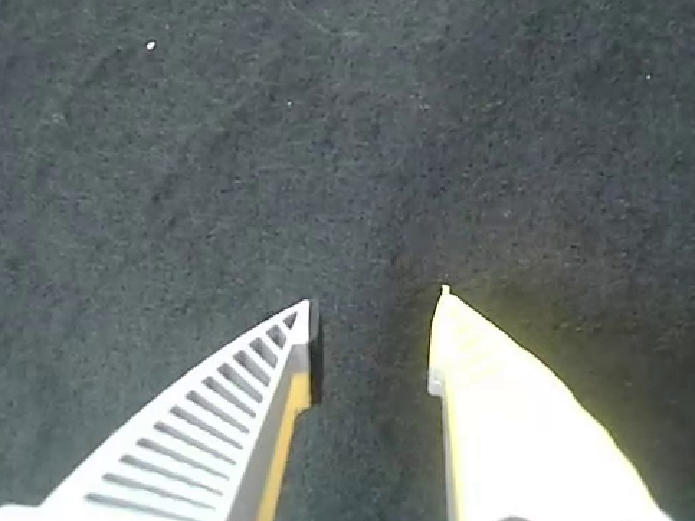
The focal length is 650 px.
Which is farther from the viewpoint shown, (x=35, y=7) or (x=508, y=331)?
(x=35, y=7)

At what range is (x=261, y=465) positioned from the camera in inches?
3.84

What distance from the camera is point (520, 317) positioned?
0.462ft

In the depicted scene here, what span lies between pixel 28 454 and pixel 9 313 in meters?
0.035

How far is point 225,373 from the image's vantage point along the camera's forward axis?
4.39 inches

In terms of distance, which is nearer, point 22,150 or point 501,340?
point 501,340

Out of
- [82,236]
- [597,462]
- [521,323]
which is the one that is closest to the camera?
[597,462]

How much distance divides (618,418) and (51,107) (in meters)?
0.151

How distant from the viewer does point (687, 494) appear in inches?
5.28

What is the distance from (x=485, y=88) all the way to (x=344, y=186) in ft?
0.125

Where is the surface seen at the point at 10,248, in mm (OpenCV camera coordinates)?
(-85, -3, 166)

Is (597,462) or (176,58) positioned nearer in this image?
(597,462)

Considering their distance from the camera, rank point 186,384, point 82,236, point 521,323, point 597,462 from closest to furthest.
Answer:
point 597,462
point 186,384
point 521,323
point 82,236

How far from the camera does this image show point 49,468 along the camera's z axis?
164 mm

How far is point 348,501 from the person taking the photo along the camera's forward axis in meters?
0.148

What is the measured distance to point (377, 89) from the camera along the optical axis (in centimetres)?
14.8

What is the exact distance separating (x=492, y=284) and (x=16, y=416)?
12.0 centimetres

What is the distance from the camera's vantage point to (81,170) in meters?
0.163

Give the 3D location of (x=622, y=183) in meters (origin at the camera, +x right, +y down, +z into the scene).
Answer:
(0.058, -0.016, 0.137)

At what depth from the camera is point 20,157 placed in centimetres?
16.6

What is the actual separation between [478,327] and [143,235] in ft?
0.282

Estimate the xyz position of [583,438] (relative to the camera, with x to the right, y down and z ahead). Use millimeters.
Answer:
(31, 23, 88)
